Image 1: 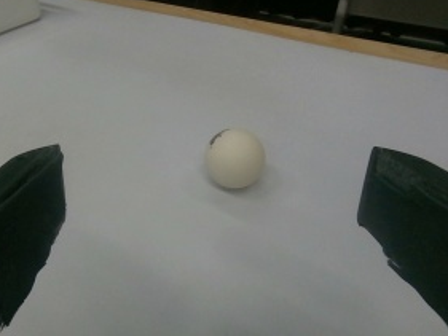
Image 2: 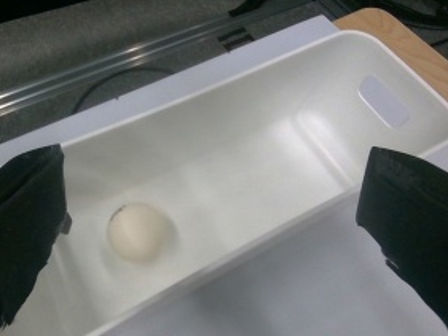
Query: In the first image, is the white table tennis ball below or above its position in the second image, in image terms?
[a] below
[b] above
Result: b
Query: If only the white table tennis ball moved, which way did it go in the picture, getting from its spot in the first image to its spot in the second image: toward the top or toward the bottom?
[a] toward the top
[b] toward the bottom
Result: b
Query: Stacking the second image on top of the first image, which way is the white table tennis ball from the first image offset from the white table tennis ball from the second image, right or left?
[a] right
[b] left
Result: a
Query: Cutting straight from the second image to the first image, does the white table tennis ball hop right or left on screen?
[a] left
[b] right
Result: b
